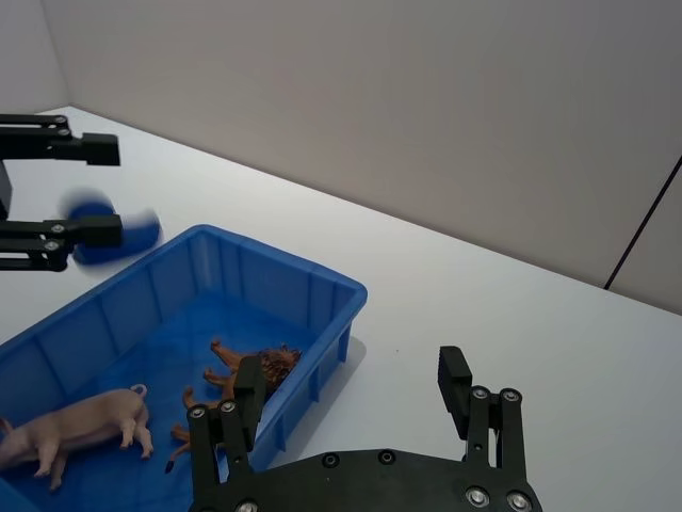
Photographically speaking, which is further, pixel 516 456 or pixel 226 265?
pixel 226 265

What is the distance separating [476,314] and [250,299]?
0.228 metres

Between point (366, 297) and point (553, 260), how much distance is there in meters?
0.293

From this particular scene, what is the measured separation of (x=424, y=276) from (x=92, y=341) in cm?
32.7

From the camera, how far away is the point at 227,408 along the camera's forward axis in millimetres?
143

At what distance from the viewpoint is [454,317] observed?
42.3 centimetres

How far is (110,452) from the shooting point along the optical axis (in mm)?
283

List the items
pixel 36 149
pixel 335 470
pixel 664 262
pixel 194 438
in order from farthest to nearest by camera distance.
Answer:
1. pixel 664 262
2. pixel 36 149
3. pixel 194 438
4. pixel 335 470

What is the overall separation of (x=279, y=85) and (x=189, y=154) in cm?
21.0

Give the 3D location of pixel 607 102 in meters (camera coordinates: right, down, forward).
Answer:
(0.259, -0.148, 0.401)

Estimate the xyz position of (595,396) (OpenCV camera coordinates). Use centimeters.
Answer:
(21.9, 12.0, 35.7)

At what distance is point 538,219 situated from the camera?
488 mm

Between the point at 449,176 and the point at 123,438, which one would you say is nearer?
the point at 123,438

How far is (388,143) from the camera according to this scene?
53.7 centimetres

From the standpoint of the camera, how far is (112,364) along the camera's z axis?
338 mm

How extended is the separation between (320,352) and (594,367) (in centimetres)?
26.9

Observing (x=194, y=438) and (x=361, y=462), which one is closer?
(x=361, y=462)

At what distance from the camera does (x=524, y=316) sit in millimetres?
433

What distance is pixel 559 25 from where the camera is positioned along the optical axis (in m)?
0.390

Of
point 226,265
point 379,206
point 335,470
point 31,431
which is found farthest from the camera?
point 379,206

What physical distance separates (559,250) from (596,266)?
42 mm

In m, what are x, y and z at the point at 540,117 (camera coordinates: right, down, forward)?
(0.211, -0.145, 0.436)

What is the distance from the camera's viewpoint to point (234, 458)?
12.7 cm
